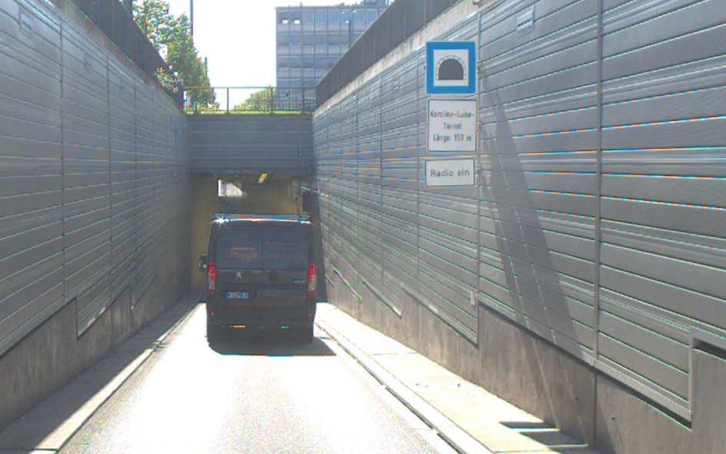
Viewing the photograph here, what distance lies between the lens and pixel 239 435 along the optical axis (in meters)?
10.8

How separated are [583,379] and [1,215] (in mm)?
5049

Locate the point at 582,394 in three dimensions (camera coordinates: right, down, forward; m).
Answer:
(1.83, 1.34, 10.51)

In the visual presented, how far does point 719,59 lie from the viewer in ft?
24.7

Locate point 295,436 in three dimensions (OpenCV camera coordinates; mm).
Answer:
(-586, 1741, 10725)

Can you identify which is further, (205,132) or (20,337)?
(205,132)

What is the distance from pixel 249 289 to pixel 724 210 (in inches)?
590

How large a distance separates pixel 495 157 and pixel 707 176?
641cm

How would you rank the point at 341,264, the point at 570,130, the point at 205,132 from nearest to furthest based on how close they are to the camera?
the point at 570,130, the point at 341,264, the point at 205,132

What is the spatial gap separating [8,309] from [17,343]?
0.63 m

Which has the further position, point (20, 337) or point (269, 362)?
point (269, 362)

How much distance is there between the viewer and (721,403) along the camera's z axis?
756cm

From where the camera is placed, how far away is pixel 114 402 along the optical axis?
1284 centimetres

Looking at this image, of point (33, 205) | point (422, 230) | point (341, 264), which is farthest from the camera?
point (341, 264)

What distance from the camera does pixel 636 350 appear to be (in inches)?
358

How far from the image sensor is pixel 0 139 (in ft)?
33.6

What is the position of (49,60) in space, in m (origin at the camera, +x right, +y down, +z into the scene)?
(-3.33, -1.68, 12.97)

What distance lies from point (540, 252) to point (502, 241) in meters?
2.11

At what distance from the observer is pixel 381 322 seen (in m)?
25.2

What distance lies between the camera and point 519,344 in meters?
12.8

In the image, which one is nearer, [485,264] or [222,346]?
[485,264]

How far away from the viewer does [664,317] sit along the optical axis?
28.1 feet

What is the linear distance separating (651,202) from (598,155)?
1.35 meters
